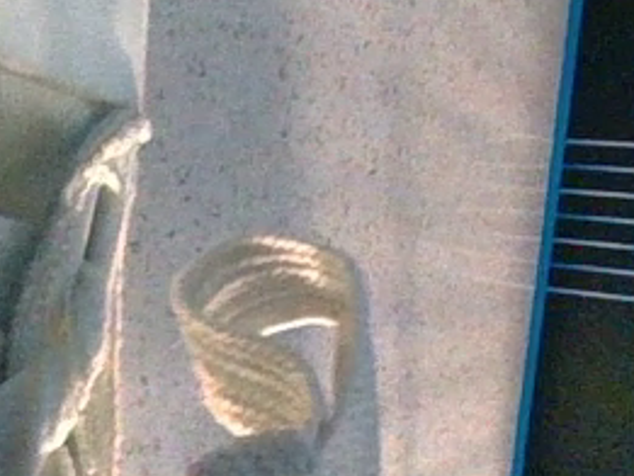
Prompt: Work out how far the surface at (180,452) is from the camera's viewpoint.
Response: 24.4 centimetres.

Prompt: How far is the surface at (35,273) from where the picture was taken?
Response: 10.5 centimetres.

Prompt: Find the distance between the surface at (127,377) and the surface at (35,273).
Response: 11.9 centimetres.

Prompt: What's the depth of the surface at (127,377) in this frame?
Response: 21.9 centimetres.

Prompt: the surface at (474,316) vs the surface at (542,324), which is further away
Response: The surface at (542,324).

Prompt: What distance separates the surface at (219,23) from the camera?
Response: 24.3 centimetres.

